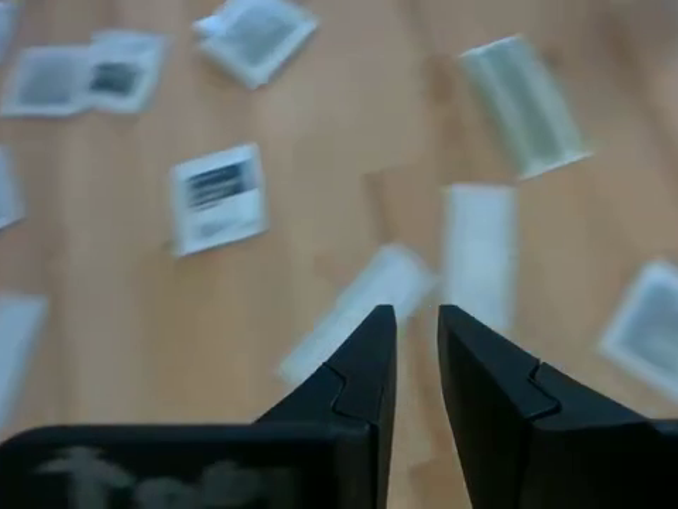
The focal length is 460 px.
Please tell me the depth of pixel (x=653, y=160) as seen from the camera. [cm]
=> 23.4 cm or so.
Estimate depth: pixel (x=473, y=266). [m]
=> That's 0.237 m.
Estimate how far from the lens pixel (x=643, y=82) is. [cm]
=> 24.7 cm.
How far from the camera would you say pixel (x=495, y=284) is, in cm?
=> Pixel (x=495, y=284) sits about 23.2 cm away.
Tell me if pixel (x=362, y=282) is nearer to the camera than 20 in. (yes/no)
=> Yes
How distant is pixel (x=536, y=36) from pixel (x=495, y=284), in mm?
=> It's about 156 mm.
